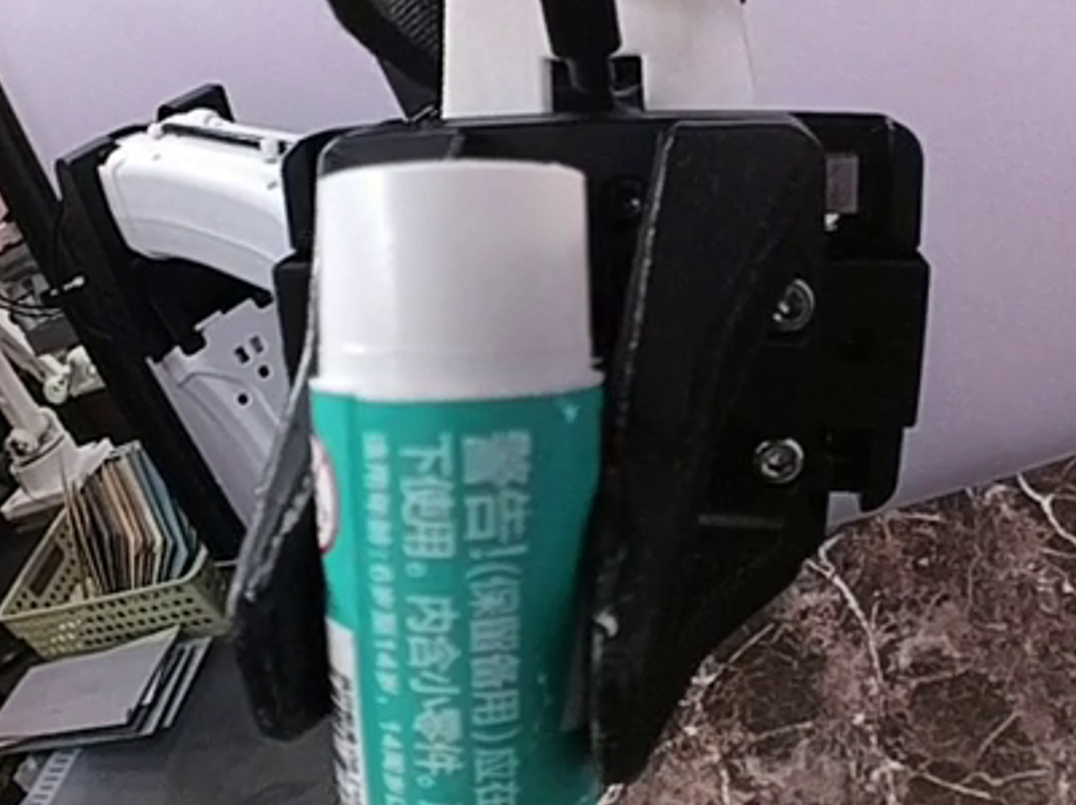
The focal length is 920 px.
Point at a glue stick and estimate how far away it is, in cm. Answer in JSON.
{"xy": [457, 387], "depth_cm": 6.3}
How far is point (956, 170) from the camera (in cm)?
54.7
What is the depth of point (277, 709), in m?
0.075
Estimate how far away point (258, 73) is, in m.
0.598
